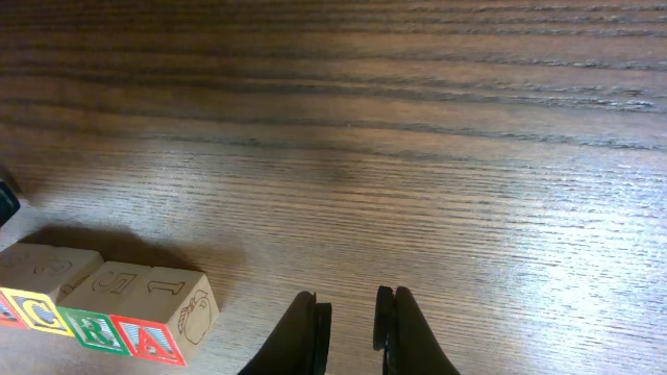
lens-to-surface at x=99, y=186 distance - 15.1 centimeters
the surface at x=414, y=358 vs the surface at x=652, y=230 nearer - the surface at x=414, y=358
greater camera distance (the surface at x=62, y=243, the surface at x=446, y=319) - the surface at x=62, y=243
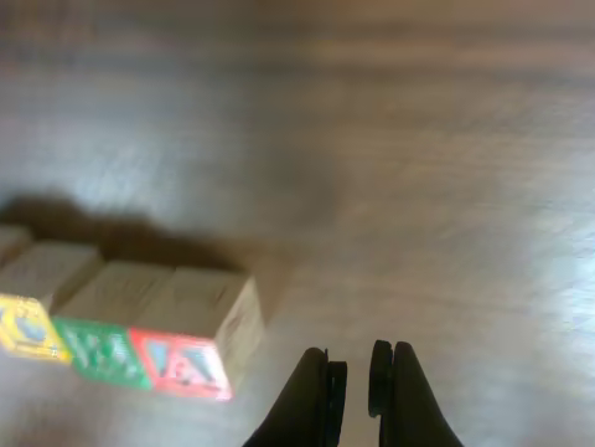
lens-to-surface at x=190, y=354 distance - 12.7 centimeters
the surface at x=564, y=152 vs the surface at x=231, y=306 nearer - the surface at x=564, y=152
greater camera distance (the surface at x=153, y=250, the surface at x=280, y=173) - the surface at x=153, y=250
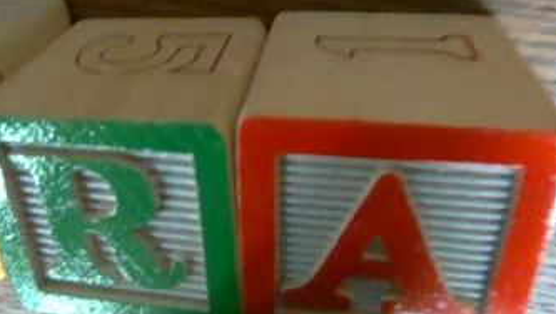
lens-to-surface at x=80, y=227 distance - 5.9 centimeters
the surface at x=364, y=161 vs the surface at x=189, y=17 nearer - the surface at x=364, y=161
